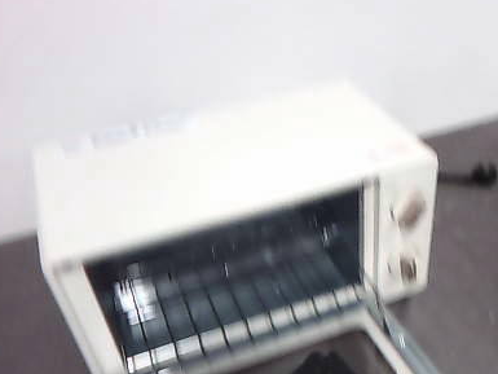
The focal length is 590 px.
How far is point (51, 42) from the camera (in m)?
0.706
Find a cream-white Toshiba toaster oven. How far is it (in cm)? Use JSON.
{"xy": [219, 245], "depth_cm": 71.3}
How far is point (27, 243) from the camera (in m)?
0.816
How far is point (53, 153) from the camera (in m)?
0.593
